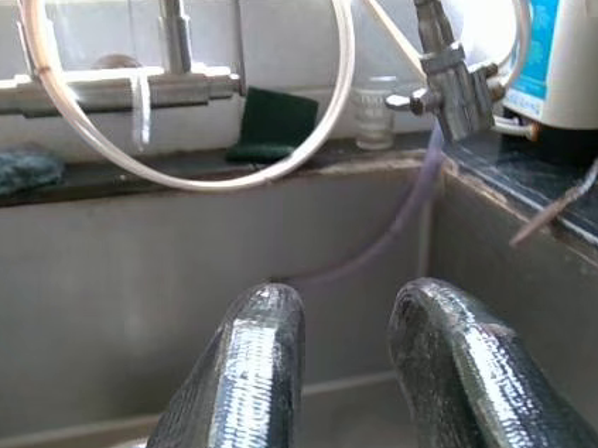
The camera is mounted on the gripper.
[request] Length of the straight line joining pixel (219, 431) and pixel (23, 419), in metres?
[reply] About 0.509 metres, straight-line.
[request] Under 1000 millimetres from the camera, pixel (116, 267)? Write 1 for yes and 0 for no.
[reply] 1
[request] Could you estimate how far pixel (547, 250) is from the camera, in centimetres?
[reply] Pixel (547, 250) sits about 34.3 centimetres away.
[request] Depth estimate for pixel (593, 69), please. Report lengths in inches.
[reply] Around 15.4 inches.
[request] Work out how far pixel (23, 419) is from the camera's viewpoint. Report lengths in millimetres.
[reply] Its depth is about 485 millimetres.
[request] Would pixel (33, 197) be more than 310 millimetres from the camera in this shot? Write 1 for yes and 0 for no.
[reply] 1
